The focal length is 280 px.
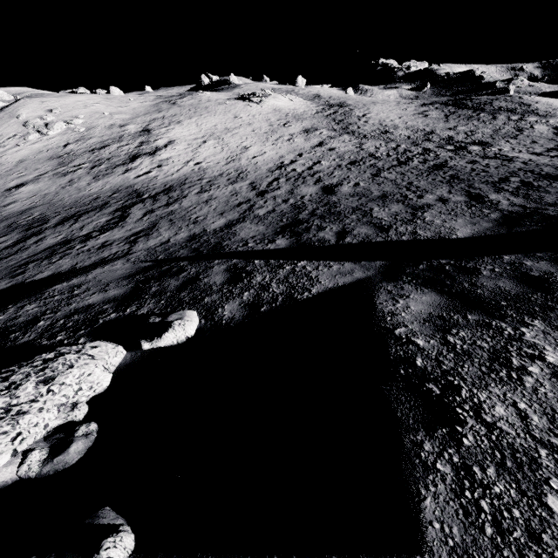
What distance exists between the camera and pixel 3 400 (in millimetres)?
2494

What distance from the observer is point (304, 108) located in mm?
37656

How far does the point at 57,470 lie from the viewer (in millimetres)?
2100

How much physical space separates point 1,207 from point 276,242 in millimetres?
17055

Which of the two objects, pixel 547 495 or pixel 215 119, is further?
pixel 215 119

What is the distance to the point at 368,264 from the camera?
18.6ft

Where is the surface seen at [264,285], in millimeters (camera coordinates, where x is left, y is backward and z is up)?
(275, -5324, -125)

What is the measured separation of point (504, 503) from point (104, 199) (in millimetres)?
17656

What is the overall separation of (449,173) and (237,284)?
461 inches

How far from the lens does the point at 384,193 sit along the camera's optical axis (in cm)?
1064

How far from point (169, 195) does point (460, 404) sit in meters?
15.0

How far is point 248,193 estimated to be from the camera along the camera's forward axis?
521 inches

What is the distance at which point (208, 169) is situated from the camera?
18016mm

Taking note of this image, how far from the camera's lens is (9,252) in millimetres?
10484

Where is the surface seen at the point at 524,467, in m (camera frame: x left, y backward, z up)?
(-1.37, -1.55, -1.05)

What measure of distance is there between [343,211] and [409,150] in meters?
12.9

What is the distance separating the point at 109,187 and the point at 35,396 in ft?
55.7

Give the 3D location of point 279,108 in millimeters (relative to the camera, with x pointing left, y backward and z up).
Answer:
(-54, -34750, 21230)

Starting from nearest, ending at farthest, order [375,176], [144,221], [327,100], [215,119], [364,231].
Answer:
[364,231] < [144,221] < [375,176] < [215,119] < [327,100]

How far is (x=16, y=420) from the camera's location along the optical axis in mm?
2342

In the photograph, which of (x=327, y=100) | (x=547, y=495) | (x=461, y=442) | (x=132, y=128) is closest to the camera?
(x=547, y=495)

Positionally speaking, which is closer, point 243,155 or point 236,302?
point 236,302
